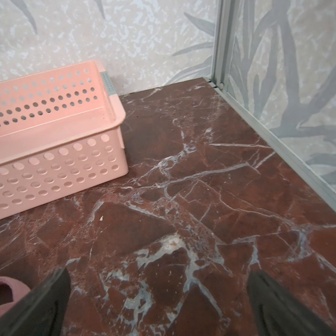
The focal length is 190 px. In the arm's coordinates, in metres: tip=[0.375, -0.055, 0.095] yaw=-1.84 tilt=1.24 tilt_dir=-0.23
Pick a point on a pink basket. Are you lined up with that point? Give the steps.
Pink basket: pixel (10, 186)
Where the gripper would land if lowered straight down: (170, 313)
Gap right in the image ≈ -0.169 m
Gap up in the image ≈ 0.101 m
Image right, in the arm's axes = (cos(yaw), sin(yaw)) = (cos(-1.84), sin(-1.84)) = (-0.266, -0.964)
Image up, in the arm's axes = (-sin(yaw), cos(yaw)) = (0.964, -0.266)
Move = gap right × image right + gap up × image up = -0.169 × (-0.266, -0.964) + 0.101 × (0.964, -0.266) = (0.142, 0.136) m
Target = tip + move = (0.375, -0.055) + (0.142, 0.136) = (0.517, 0.081) m
Length of the move = √(0.142² + 0.136²) = 0.197 m
Lined up (within 0.02 m)? 0.197 ≥ 0.02, so no
